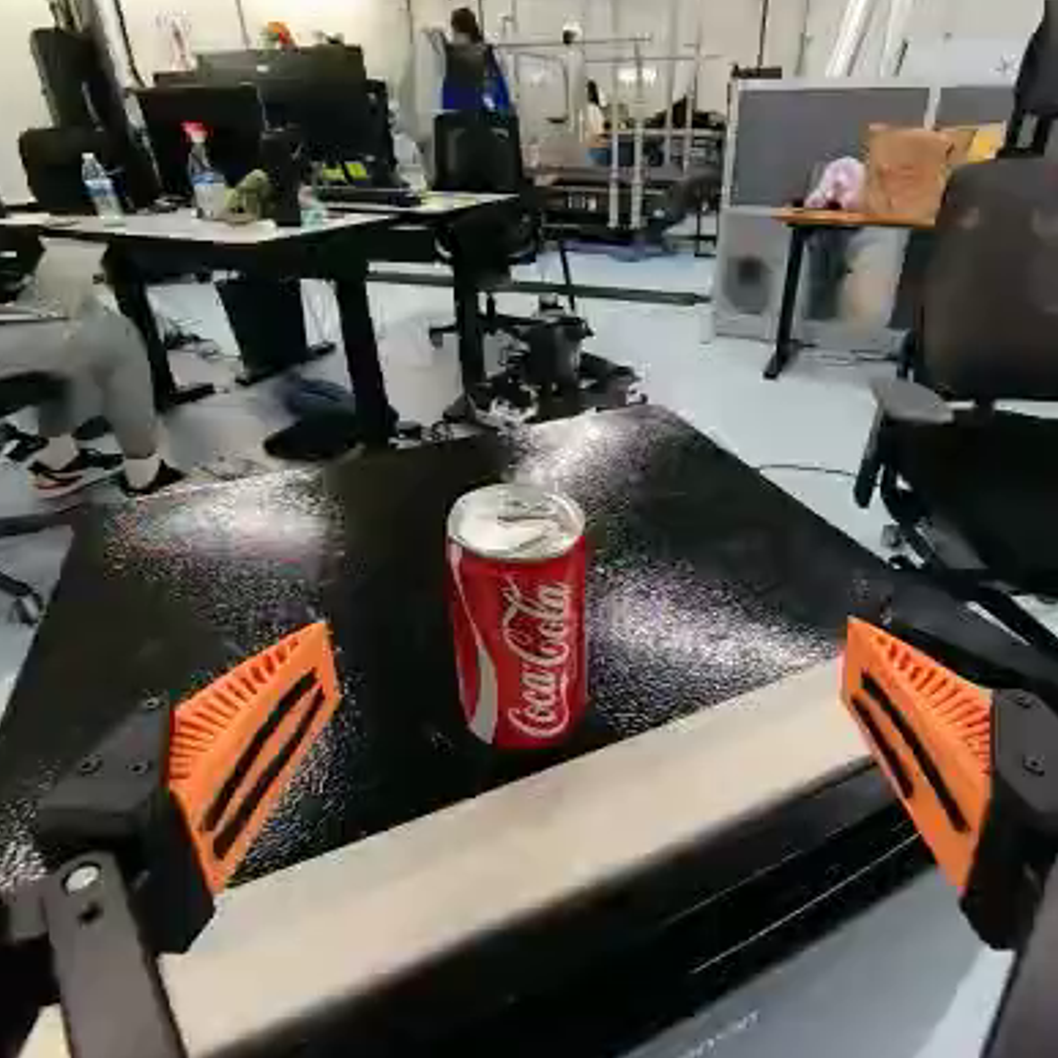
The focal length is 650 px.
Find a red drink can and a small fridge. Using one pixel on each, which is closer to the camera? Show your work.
Red drink can: at (520, 619), depth ≈ 25.5 cm
Small fridge: at (236, 594), depth ≈ 37.4 cm
Comparison: 25.5 < 37.4
Closer to the camera: red drink can
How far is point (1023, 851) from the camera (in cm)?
11.1
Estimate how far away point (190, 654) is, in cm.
33.1
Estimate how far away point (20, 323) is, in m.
1.481
